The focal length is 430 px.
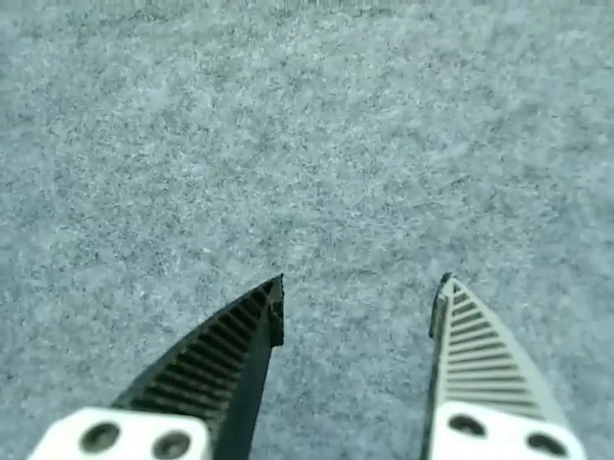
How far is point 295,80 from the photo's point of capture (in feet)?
0.50

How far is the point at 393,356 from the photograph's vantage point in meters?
0.14

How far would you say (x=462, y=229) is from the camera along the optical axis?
0.14m

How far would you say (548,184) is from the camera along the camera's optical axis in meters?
0.14

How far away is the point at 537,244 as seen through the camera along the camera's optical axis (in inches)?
5.26

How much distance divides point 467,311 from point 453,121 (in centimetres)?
6.6

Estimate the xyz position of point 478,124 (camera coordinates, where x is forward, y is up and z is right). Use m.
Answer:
(0.140, 0.034, 0.055)

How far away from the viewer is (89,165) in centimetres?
16.5

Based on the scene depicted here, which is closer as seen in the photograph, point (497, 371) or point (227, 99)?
point (497, 371)

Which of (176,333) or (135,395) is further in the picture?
(176,333)

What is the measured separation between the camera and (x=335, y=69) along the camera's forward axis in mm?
151

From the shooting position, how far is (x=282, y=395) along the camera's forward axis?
14.3 cm

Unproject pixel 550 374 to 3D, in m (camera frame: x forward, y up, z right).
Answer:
(0.129, -0.043, 0.072)

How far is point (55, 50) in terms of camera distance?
17.3cm

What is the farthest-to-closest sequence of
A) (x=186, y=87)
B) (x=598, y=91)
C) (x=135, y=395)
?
(x=186, y=87) > (x=598, y=91) > (x=135, y=395)

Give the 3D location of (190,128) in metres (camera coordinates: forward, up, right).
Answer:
(0.159, 0.037, -0.043)

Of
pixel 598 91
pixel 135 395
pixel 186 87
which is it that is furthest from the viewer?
pixel 186 87

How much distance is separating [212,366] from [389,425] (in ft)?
0.23

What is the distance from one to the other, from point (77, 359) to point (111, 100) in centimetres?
9.8

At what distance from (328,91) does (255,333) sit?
0.09m

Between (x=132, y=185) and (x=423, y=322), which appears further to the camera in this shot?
(x=132, y=185)

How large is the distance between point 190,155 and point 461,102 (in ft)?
0.31
